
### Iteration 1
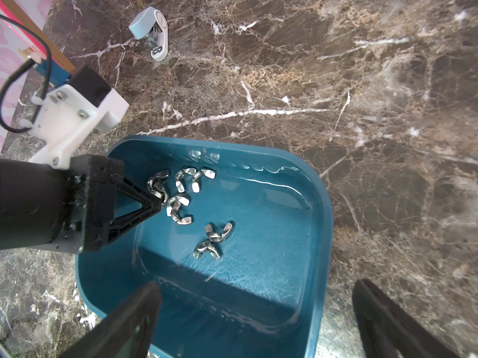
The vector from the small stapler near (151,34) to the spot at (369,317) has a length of 38.2 cm.
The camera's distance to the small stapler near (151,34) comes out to 30.3 cm.

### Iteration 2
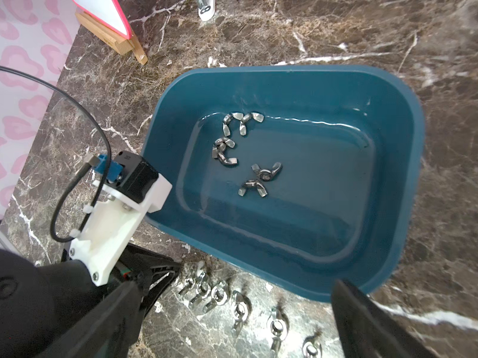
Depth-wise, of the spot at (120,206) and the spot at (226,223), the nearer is the spot at (120,206).
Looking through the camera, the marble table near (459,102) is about 18.5 cm away.
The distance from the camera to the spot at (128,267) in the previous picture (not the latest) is 25.8 cm.
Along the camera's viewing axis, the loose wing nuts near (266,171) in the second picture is 23.0 cm out.
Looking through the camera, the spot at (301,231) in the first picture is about 19.2 cm away.
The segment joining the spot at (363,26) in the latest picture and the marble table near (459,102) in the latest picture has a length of 12.0 cm.
